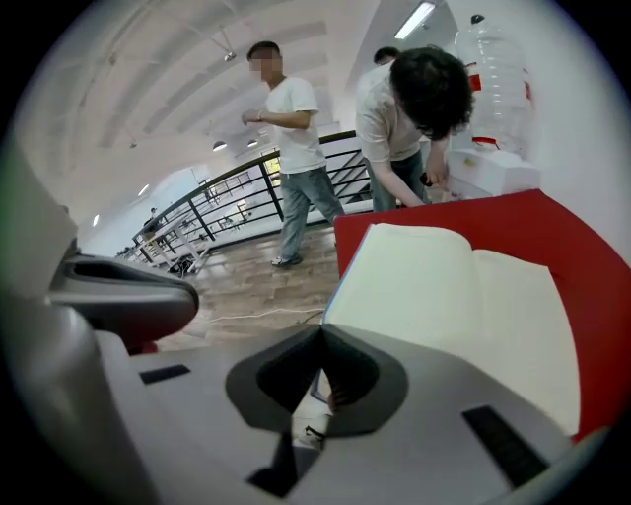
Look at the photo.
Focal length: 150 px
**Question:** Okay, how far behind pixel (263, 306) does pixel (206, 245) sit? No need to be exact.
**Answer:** 1.09 metres

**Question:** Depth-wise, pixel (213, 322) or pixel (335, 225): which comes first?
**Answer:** pixel (335, 225)

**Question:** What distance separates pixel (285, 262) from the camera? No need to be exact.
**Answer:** 1.45 metres

